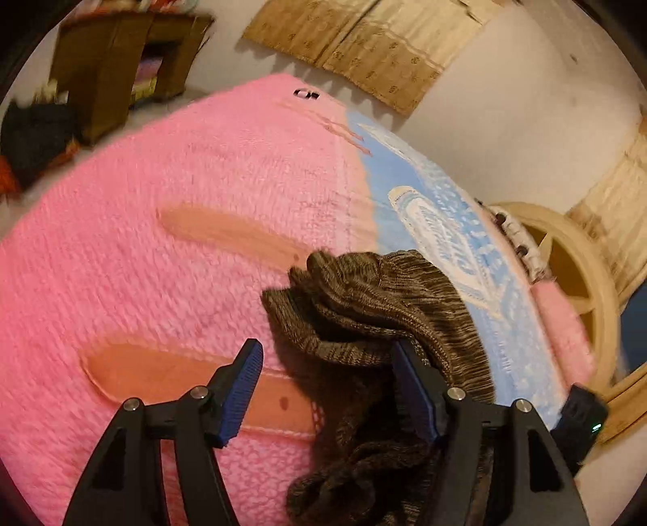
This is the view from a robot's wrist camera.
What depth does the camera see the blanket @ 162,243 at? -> It's 0.132 m away.
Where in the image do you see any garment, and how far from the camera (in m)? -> 384,308, 0.131 m
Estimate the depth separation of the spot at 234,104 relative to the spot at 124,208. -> Just about 0.208 m.
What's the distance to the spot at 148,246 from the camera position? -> Its depth is about 0.125 m.
